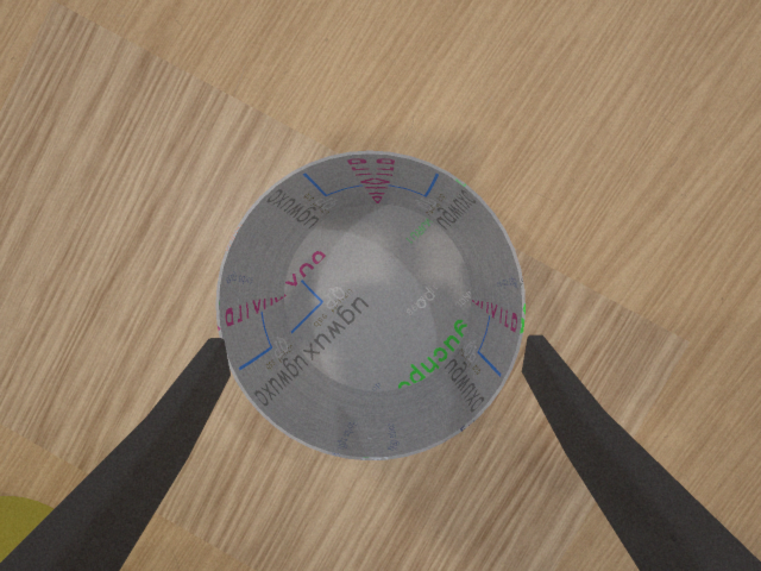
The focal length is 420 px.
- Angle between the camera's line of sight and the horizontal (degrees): 86
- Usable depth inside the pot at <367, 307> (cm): 6.6
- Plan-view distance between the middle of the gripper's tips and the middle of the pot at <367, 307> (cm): 1.0
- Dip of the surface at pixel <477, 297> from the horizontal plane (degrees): 70
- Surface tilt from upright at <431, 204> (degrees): 15
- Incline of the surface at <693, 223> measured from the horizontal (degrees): 0
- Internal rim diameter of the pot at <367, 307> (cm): 13.6
